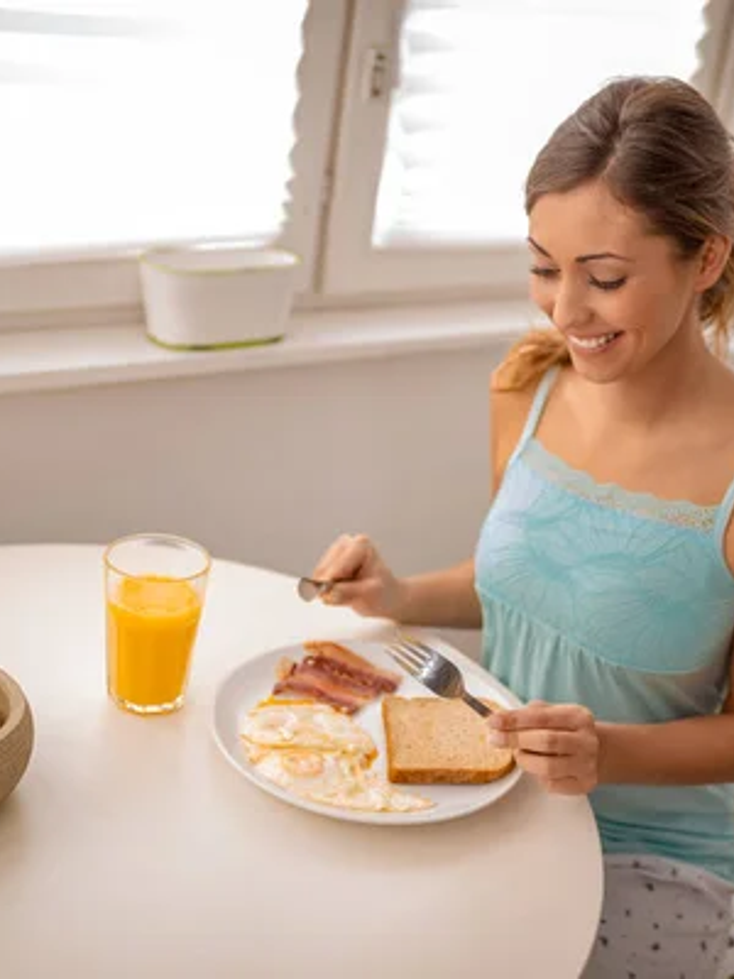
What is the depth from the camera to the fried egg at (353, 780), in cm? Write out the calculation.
Edges: (264, 778), (422, 796)
True size across the line of sight ≈ 12.9 cm
Apparent size = √((422 − 264)² + (796 − 778)²) = 159 px
Focal length ≈ 1450 px
Depth = focal length × true size / apparent size = 1450 × 12.9 / 159 = 117.6 cm
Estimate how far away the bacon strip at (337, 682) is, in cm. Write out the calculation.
Edges: (285, 664), (396, 691)
True size across the line of sight ≈ 10.4 cm
Apparent size = √((396 − 285)² + (691 − 664)²) = 114 px
Depth = focal length × true size / apparent size = 1450 × 10.4 / 114 = 132.3 cm
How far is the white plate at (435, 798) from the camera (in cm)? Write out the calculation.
Edges: (214, 702), (515, 702)
True size across the line of sight ≈ 25.8 cm
Apparent size = 515 − 214 = 301 px
Depth = focal length × true size / apparent size = 1450 × 25.8 / 301 = 124.3 cm
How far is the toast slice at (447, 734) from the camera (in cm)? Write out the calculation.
Edges: (384, 751), (512, 751)
True size across the line of sight ≈ 10.7 cm
Apparent size = 512 − 384 = 128 px
Depth = focal length × true size / apparent size = 1450 × 10.7 / 128 = 121.2 cm
